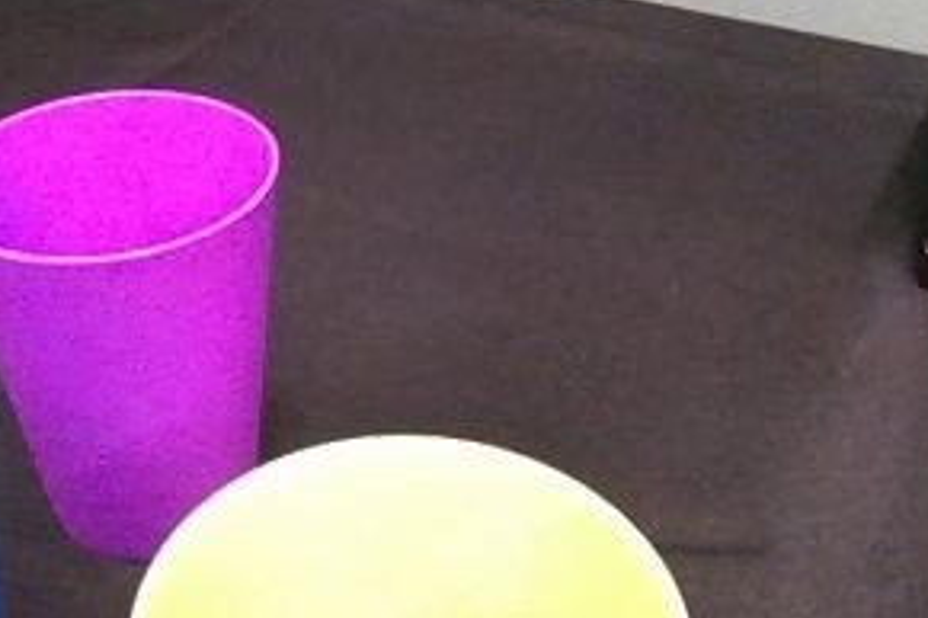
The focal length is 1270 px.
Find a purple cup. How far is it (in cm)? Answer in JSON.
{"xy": [107, 216], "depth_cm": 27.0}
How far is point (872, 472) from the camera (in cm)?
27.9
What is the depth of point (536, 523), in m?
0.165
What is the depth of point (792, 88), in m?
0.431
